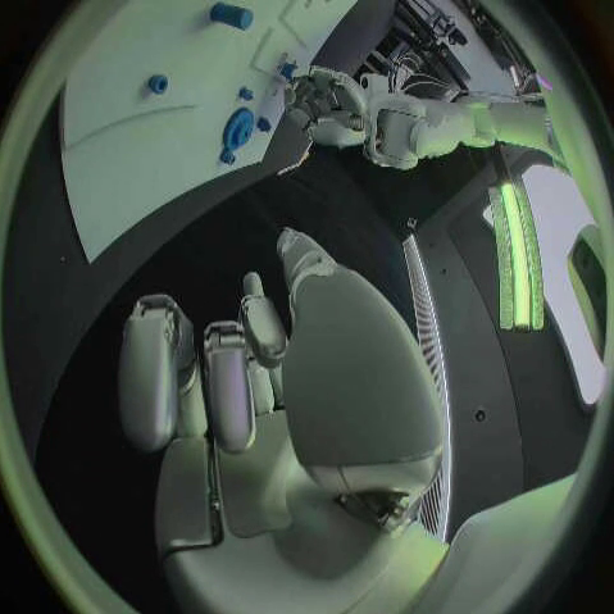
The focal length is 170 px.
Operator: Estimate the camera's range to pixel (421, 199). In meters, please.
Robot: Approx. 2.41 m
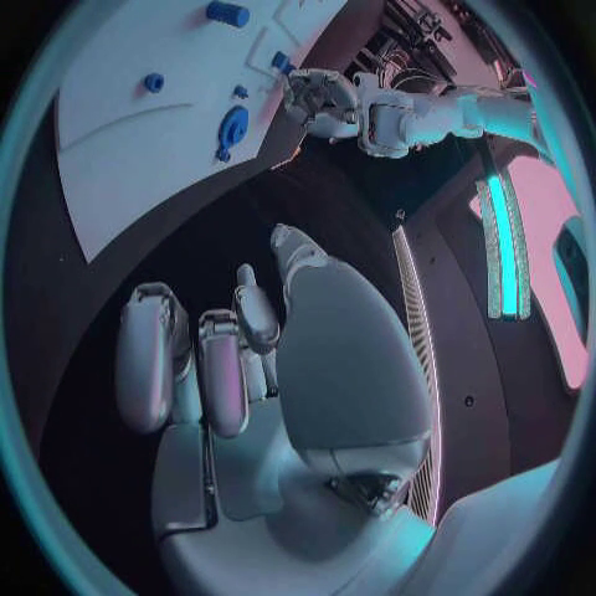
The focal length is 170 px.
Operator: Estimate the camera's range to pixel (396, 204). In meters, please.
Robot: Approx. 2.43 m
